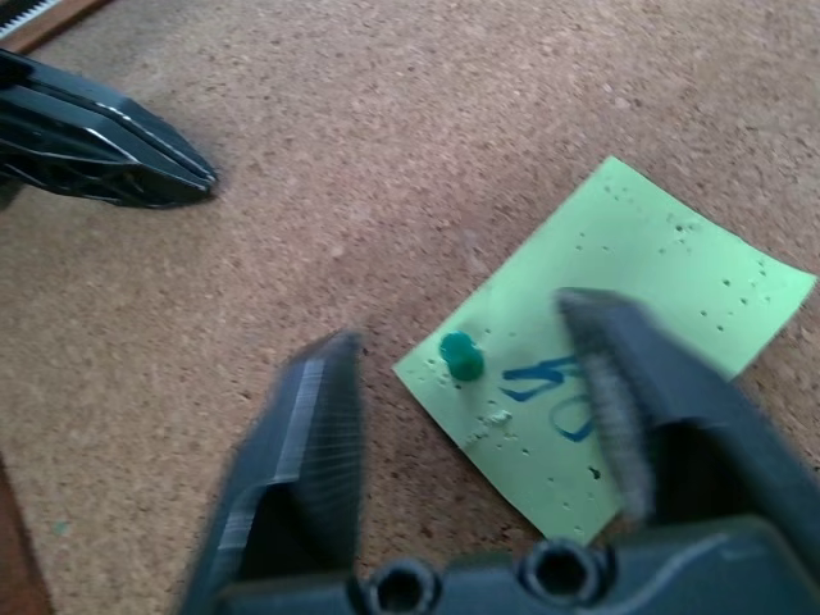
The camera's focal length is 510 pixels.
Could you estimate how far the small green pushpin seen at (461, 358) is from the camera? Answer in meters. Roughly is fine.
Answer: About 0.11 m.
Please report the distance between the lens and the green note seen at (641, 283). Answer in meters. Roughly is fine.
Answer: About 0.12 m.
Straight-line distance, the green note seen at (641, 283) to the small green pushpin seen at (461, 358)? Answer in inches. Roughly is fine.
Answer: About 2 in.
